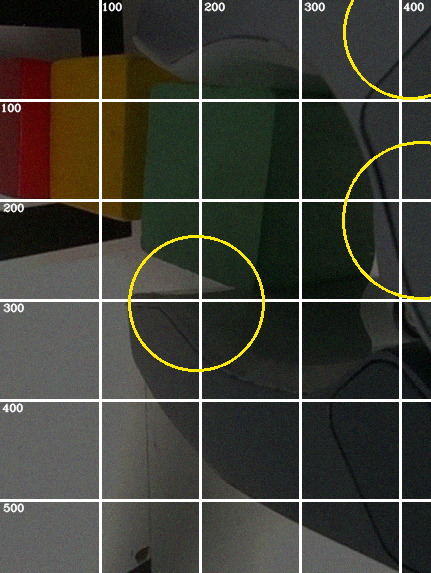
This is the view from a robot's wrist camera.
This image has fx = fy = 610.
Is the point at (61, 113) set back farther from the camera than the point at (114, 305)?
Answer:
No.
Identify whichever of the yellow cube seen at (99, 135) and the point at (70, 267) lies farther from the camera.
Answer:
The point at (70, 267).
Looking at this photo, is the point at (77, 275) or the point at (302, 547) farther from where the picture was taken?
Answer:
The point at (302, 547).
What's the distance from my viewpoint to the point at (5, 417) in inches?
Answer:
9.2 inches.
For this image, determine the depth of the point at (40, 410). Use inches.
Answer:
9.6 inches.
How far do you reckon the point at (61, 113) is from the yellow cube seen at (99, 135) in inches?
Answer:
0.8 inches.
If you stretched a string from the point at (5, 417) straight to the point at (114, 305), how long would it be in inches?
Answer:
2.5 inches.
